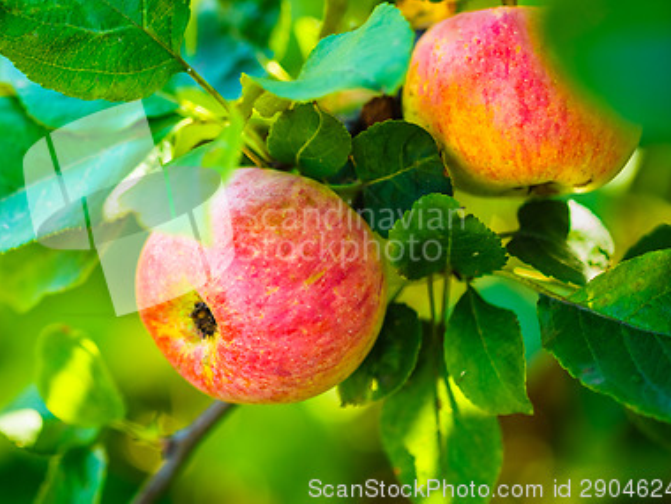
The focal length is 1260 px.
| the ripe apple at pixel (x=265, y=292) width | 59 mm |
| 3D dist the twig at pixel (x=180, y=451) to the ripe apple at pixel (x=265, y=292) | 125 mm |
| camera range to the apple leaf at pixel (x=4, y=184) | 362 mm |
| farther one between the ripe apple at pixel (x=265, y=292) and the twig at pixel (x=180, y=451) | the twig |
